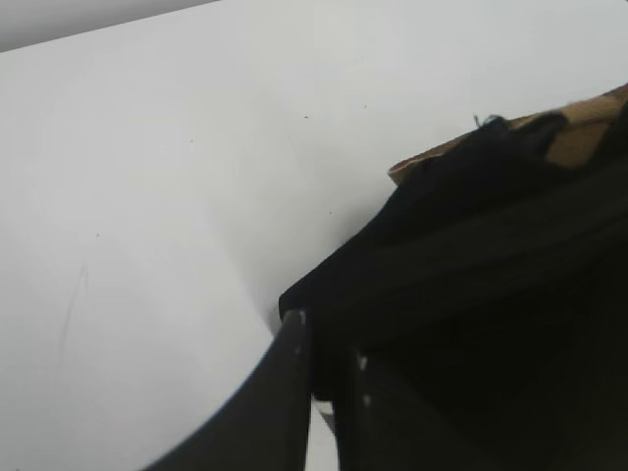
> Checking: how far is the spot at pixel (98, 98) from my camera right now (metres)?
Roughly 0.347 m from the viewpoint.
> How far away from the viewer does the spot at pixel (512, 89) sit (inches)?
18.6 in or so.
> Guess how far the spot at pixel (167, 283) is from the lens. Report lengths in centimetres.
It's about 28.9 cm away.
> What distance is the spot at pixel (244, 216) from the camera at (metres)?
It's roughly 0.328 m from the lens.
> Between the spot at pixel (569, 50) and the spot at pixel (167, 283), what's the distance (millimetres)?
I get 491 mm.
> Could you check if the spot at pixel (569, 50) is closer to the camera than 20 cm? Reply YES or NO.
NO
